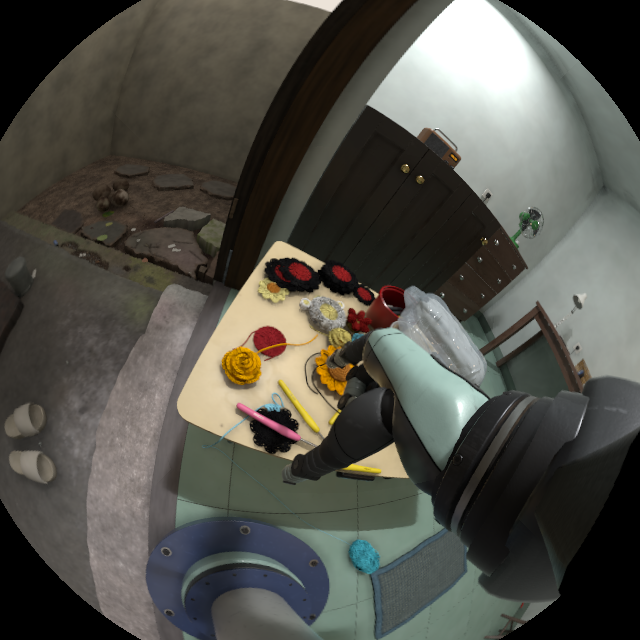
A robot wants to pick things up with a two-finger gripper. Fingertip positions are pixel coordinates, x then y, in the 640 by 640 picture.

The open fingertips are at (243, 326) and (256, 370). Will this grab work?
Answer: No

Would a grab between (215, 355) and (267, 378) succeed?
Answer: Yes

